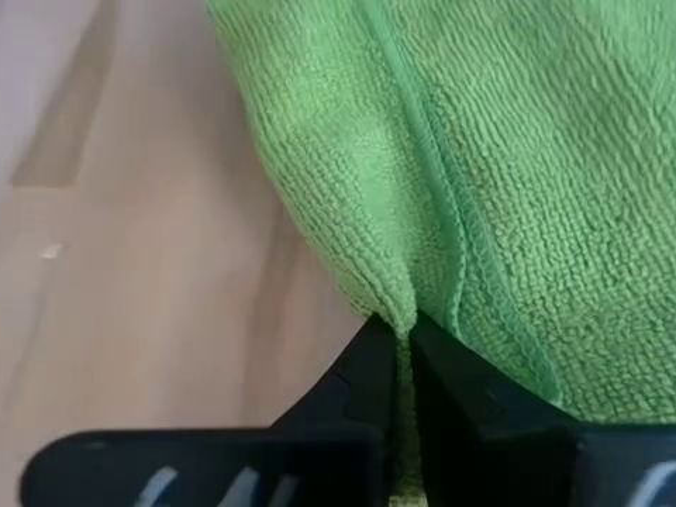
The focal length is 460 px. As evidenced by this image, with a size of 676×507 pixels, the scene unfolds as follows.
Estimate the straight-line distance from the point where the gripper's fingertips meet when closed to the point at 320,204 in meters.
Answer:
0.037

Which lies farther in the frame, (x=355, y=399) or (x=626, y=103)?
(x=626, y=103)

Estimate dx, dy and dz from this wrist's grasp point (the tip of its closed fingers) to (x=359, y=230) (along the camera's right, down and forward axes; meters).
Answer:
(-0.010, -0.024, 0.001)

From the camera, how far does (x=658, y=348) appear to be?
9.8 cm

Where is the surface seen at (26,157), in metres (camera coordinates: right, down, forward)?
(-0.101, -0.031, 0.151)

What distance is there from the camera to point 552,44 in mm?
129

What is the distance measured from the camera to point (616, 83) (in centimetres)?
12.0

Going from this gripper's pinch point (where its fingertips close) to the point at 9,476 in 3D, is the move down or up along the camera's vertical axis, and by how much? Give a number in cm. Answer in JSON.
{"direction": "down", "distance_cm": 3.6}

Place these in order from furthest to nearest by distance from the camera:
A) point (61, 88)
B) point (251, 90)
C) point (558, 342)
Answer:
point (61, 88) → point (251, 90) → point (558, 342)

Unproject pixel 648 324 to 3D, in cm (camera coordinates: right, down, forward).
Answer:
(7.1, 1.6, 10.0)

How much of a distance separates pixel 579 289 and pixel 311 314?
6.5 centimetres

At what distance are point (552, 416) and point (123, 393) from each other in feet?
0.329

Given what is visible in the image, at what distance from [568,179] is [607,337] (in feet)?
0.135

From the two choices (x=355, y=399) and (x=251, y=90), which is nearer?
(x=355, y=399)

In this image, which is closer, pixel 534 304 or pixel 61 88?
pixel 534 304

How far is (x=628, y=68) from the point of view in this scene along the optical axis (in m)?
0.120

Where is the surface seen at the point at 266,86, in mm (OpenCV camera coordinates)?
(-19, -46, 127)

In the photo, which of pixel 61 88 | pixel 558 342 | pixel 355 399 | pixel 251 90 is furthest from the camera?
pixel 61 88

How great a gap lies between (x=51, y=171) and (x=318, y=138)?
3.51 inches

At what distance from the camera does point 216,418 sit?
110 mm

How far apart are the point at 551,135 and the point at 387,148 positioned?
4.4 centimetres

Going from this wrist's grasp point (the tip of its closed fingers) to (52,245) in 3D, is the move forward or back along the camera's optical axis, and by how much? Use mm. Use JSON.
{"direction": "forward", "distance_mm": 28}

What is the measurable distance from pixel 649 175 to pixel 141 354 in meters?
0.136

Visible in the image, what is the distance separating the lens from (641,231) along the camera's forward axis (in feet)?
0.352

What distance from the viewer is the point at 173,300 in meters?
0.122

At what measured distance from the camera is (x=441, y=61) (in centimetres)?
13.3

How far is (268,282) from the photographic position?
12.0 centimetres
